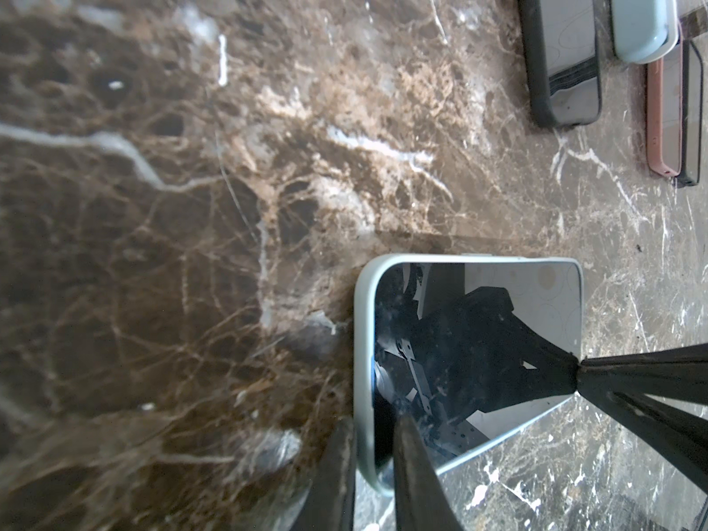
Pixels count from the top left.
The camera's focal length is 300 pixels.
depth of the spot at column 448, row 459 relative to the spot at column 243, row 367, how much more
A rough figure will do. Write numbers in words. three centimetres
What depth does the camera see the spot at column 69, row 73 at? A rough figure will do. Write numbers in words. seven centimetres
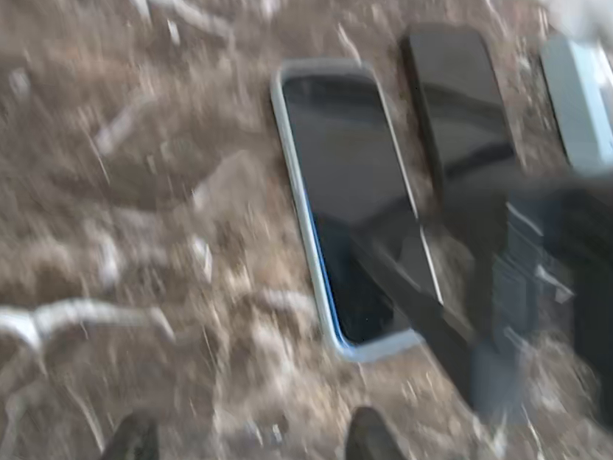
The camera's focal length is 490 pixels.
depth of the spot at column 311, row 295 relative to the spot at column 58, row 374, how much more
A rough figure will do. Write numbers in words. seven centimetres
What depth does the camera see the spot at column 113, row 365 at? A rough figure will do. Write numbers in words. twenty-one centimetres
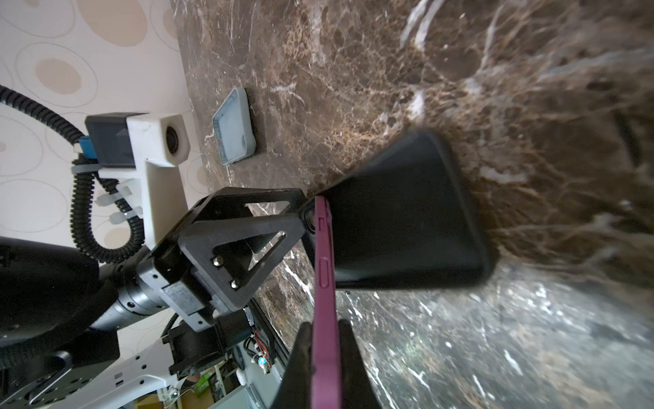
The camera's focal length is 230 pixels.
depth of the spot at column 134, row 360 relative to the spot at column 142, row 149, how much more
A rough figure will do. Write numbers in words. twenty-one centimetres
What depth does the camera see the spot at column 379, row 363 at? A rough figure will do. Write numbers in words. eighteen centimetres
